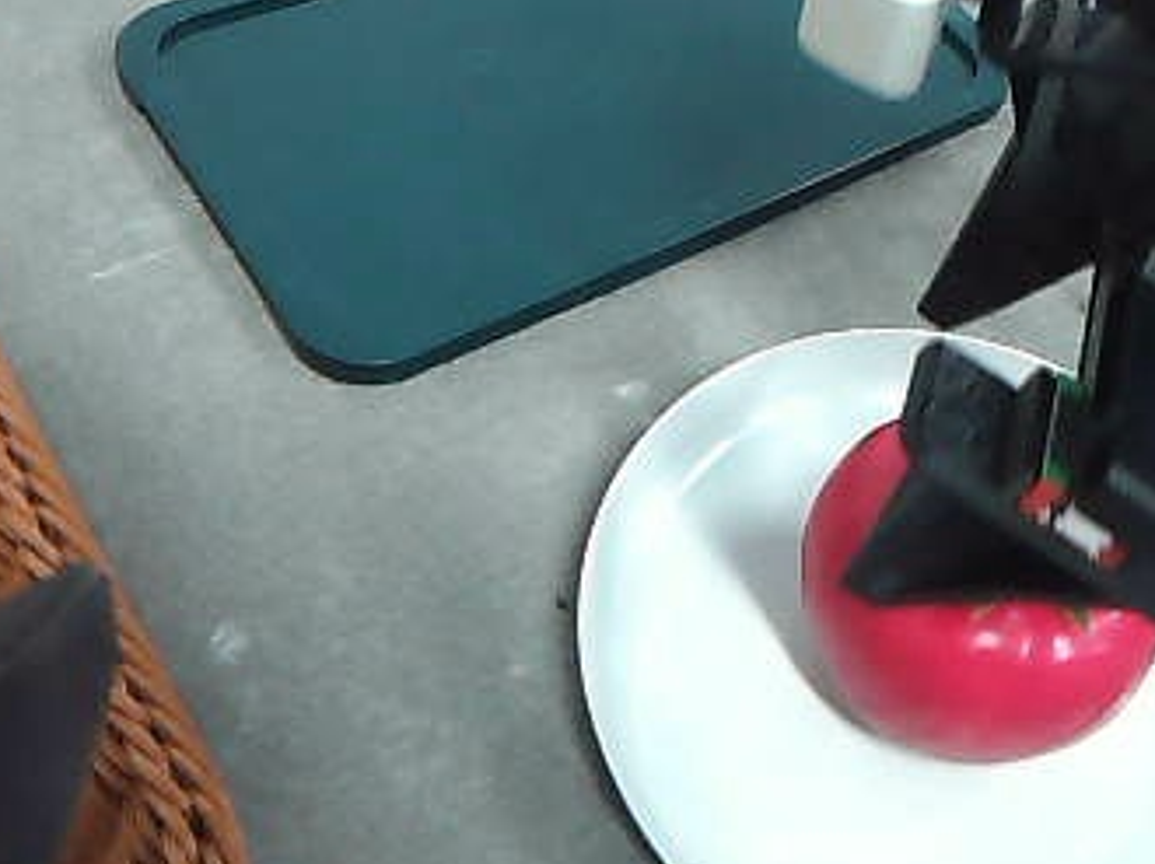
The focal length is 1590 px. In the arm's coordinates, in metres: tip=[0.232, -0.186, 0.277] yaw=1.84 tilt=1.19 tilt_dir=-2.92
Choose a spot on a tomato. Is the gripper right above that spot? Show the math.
Tomato: pixel (967, 680)
Spot straight below the gripper: below the image
Offset right in the image ≈ 0.078 m
Offset up in the image ≈ 0.118 m
Image right, in the arm's axes = (cos(yaw), sin(yaw)) = (cos(1.84), sin(1.84)) = (-0.266, 0.964)
Image up, in the arm's axes = (-sin(yaw), cos(yaw)) = (-0.964, -0.266)
Move = offset right × image right + offset up × image up = 0.078 × (-0.266, 0.964) + 0.118 × (-0.964, -0.266) = (-0.135, 0.044) m
New position = tip + move = (0.232, -0.186) + (-0.135, 0.044) = (0.097, -0.142) m
Distance to move = √((-0.135)² + 0.044²) = 0.142 m
Lined up (within 0.02 m)? 0.142 ≥ 0.02, so no
